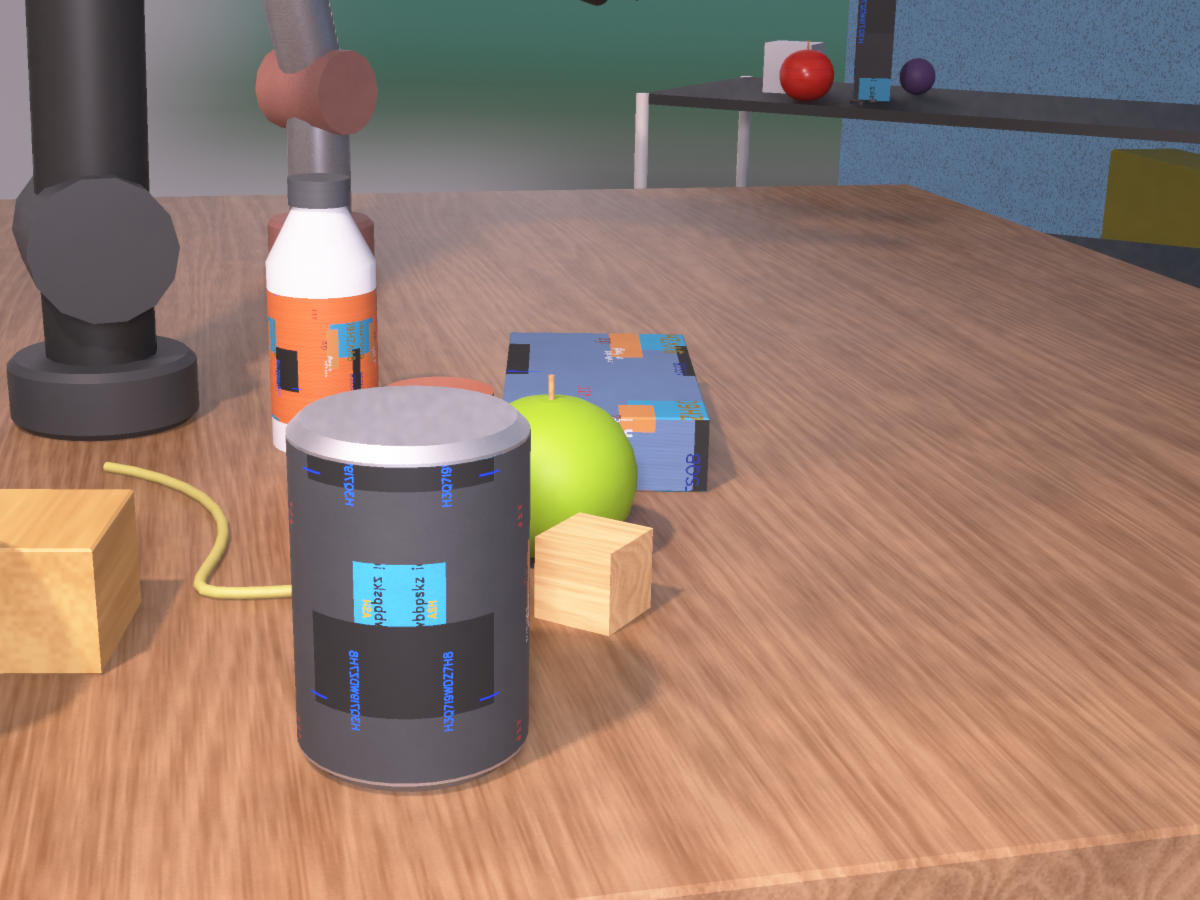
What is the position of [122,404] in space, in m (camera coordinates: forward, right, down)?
(0.831, -0.240, -0.023)

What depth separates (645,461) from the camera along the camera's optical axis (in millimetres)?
772

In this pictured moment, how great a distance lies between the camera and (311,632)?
496mm

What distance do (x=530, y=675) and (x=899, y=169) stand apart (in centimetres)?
484.0

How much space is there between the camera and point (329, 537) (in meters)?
0.480

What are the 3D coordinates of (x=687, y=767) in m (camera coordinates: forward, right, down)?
(0.521, 0.028, 0.100)

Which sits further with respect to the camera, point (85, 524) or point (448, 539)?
point (85, 524)

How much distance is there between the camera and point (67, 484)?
77.1 cm

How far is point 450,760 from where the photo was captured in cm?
49.9

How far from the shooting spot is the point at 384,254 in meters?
1.328

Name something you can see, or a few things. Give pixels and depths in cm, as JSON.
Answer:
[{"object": "bottle", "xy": [319, 301], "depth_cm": 79.6}]

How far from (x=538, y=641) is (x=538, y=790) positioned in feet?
0.364

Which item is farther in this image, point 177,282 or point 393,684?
point 177,282

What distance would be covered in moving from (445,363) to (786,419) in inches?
8.75

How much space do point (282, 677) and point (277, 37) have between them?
0.753 metres

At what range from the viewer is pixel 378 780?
0.498 m

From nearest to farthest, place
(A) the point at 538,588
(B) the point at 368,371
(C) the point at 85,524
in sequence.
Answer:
(C) the point at 85,524
(A) the point at 538,588
(B) the point at 368,371

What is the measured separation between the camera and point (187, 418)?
86.5 cm
